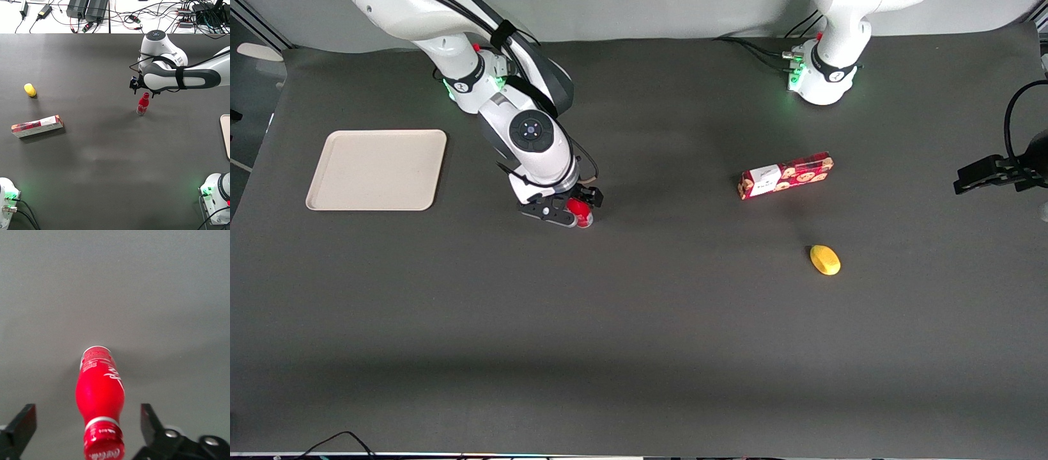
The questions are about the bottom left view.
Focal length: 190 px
- how to center the jaws on the bottle @ (100, 394)? left or right, up or down, how much
- right 1.2 centimeters / up 0.5 centimeters
- Give the along-axis distance from the fingertip plane to the bottle @ (100, 394).
- 1.6 centimeters
